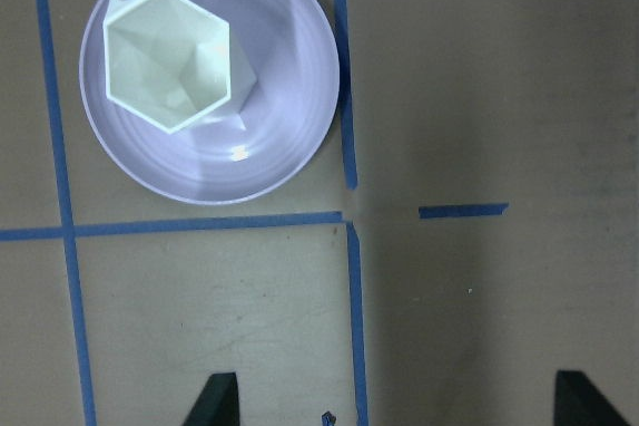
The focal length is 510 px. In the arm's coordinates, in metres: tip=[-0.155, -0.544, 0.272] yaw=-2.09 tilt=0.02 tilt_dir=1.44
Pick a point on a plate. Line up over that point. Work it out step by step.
Plate: pixel (279, 135)
Spot straight below the gripper: (379, 223)
Error right in the image ≈ -0.080 m
Error up in the image ≈ 0.074 m
Image right, in the arm's axes = (cos(yaw), sin(yaw)) = (cos(-2.09), sin(-2.09)) = (-0.496, -0.868)
Image up, in the arm's axes = (-sin(yaw), cos(yaw)) = (0.868, -0.496)
Move = error right × image right + error up × image up = -0.080 × (-0.496, -0.868) + 0.074 × (0.868, -0.496) = (0.104, 0.033) m
Target = tip + move = (-0.155, -0.544) + (0.104, 0.033) = (-0.051, -0.511) m
Distance to move = √(0.104² + 0.033²) = 0.109 m
Lined up already (within 0.02 m)? 0.109 ≥ 0.02, so no
